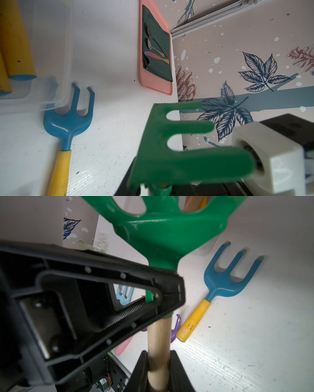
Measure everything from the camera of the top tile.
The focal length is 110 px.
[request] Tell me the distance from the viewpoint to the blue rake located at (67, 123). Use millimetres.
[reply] It's roughly 184 mm from the lens.
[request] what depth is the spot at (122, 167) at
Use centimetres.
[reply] It's roughly 29.4 cm from the lens.
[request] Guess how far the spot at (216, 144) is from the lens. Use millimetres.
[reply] That's 699 mm.
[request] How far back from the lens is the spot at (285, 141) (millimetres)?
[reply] Maybe 68 mm.
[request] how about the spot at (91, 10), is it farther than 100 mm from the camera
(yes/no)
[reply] Yes.
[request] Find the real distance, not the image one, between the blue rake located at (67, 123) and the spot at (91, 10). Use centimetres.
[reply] Approximately 23.7 cm.
